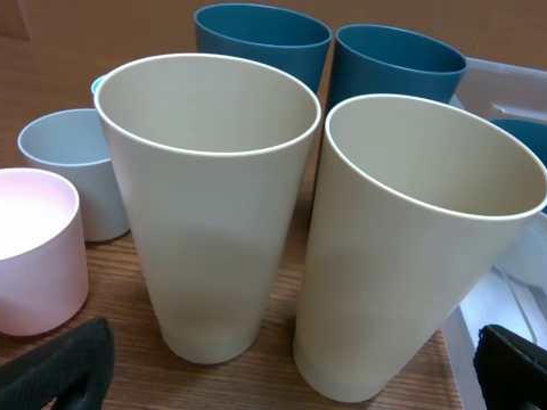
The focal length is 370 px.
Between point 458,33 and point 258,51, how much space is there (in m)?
0.45

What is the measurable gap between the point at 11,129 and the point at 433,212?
448mm

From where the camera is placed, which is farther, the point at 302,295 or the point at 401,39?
the point at 401,39

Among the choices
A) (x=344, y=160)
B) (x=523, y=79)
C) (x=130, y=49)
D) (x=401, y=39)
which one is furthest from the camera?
(x=130, y=49)

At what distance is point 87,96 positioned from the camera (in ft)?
1.58

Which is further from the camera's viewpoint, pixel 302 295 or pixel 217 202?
pixel 302 295

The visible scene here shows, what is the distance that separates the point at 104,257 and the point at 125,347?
8.1 centimetres

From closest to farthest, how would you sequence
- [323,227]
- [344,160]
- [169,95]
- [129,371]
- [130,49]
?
[344,160] → [323,227] → [169,95] → [129,371] → [130,49]

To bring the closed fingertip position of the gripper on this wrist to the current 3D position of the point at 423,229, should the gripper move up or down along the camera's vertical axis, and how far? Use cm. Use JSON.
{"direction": "up", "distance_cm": 2.6}

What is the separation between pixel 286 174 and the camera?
5.48 inches

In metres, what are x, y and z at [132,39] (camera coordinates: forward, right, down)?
(0.579, -0.214, -0.254)

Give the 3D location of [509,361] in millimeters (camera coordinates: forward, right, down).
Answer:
(77, 52, 35)

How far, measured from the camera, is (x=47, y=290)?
0.695ft

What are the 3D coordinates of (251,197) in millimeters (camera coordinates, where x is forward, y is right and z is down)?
(136, -8, -3)

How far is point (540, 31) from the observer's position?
501 mm

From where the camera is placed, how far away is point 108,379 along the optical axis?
0.320ft

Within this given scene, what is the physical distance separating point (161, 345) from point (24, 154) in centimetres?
15.0

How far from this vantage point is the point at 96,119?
296 millimetres

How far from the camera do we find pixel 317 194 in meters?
0.16

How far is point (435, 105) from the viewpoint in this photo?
175 millimetres

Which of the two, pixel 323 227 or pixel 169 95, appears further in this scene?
pixel 169 95

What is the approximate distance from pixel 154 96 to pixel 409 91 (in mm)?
141

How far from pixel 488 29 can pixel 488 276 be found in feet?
1.29

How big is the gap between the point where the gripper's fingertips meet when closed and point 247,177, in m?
0.06

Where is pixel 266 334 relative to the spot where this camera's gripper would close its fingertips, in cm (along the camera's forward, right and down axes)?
(16.0, -1.0, 5.5)

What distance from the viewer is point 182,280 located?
0.17 m

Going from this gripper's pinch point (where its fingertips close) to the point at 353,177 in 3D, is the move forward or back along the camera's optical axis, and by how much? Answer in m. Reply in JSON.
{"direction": "forward", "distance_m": 0.030}
